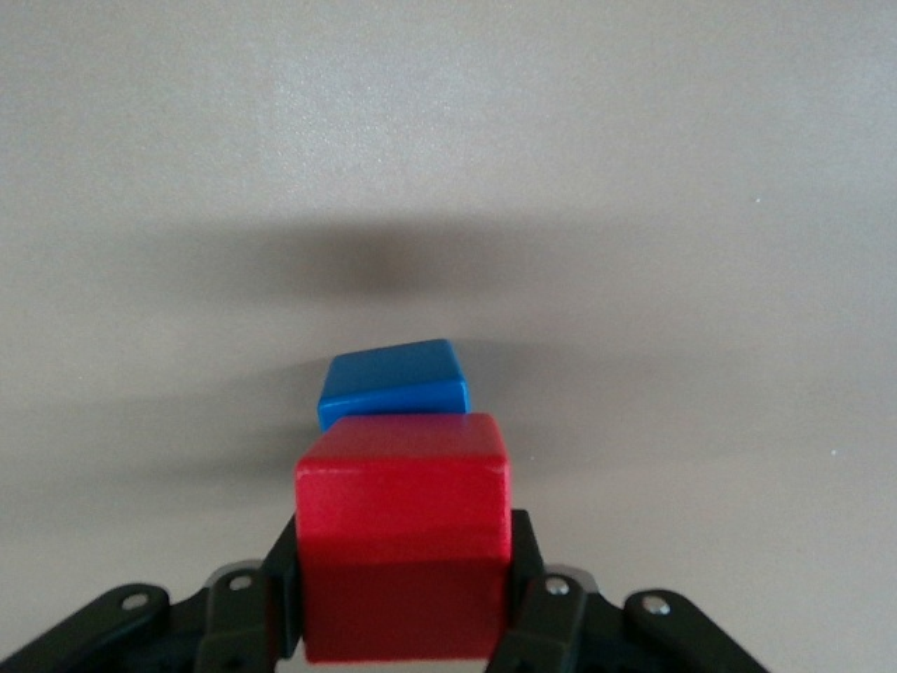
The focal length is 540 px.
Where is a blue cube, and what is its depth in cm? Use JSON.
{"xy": [409, 377], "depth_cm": 18.6}
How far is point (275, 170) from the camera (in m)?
0.20
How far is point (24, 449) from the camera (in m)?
0.22
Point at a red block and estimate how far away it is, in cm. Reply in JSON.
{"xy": [402, 497], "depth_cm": 12.5}
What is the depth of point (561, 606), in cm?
10.8
